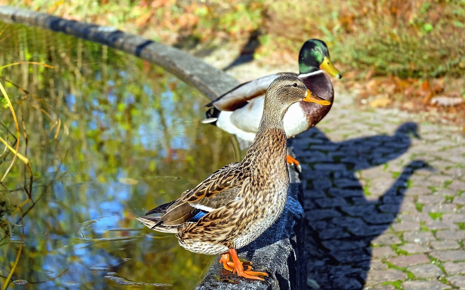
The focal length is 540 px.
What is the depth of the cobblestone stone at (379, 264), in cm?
370.3
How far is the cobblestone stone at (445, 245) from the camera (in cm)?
384.6
